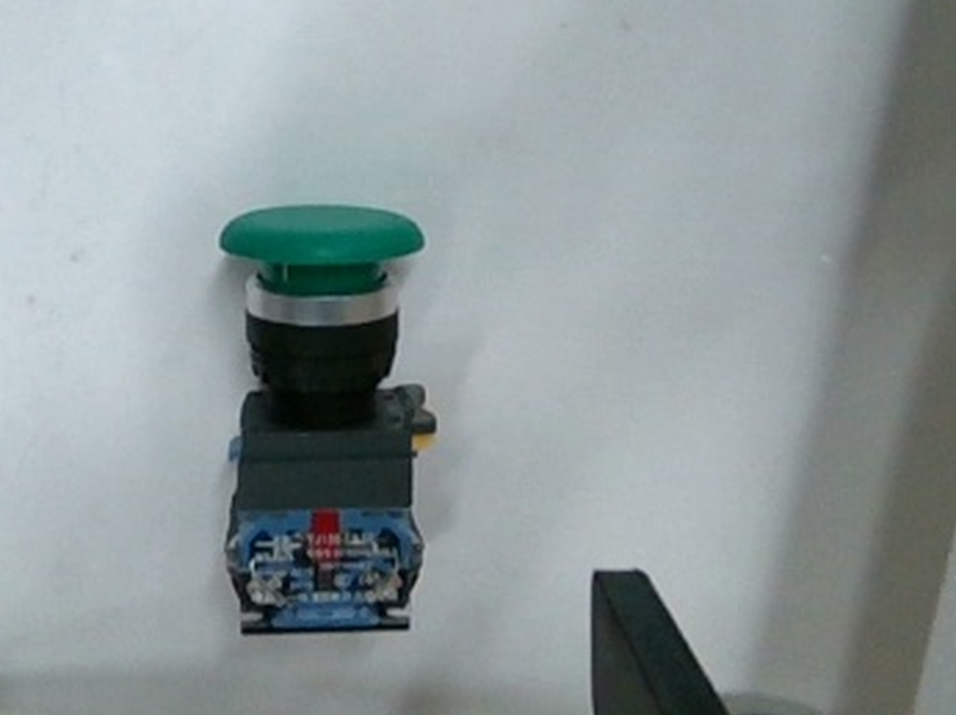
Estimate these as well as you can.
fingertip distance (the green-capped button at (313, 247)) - 6 cm
